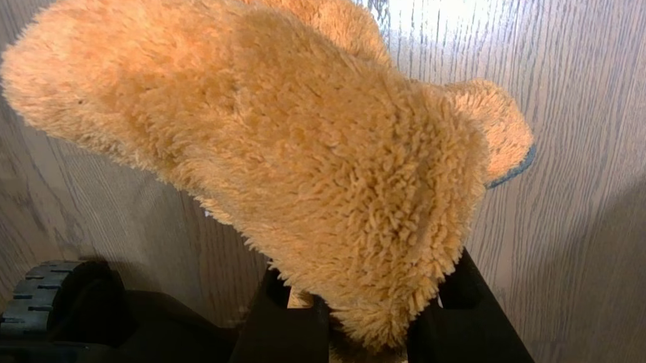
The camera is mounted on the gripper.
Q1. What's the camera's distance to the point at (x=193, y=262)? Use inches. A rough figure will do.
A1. 21

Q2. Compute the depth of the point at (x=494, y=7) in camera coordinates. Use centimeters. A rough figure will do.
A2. 39

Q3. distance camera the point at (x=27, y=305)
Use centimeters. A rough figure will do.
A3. 43

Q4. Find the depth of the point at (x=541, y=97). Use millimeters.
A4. 422

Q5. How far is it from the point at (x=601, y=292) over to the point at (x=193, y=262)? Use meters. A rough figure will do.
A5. 0.54

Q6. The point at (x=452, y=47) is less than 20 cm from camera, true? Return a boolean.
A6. false

